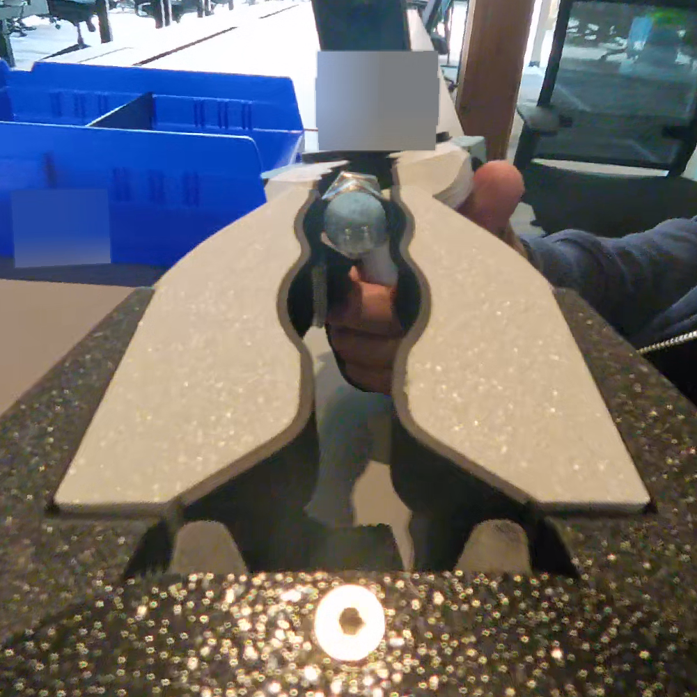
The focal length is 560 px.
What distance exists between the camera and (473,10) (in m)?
1.540

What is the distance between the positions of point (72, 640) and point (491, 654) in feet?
0.116

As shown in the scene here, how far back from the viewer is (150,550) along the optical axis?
6.6 cm

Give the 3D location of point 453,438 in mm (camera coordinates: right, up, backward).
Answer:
(13, -10, -72)

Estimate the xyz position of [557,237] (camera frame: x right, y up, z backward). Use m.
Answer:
(0.134, 0.074, -0.350)

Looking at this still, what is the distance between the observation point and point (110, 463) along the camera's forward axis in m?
0.070

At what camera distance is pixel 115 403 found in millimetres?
77

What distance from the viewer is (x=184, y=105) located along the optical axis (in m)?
0.510

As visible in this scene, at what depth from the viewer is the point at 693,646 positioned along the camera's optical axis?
54 mm

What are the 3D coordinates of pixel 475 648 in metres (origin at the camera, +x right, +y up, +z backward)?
(0.011, -0.024, -0.053)

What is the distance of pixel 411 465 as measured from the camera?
75 mm

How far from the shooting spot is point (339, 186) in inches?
5.19

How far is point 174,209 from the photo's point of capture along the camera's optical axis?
0.372 metres
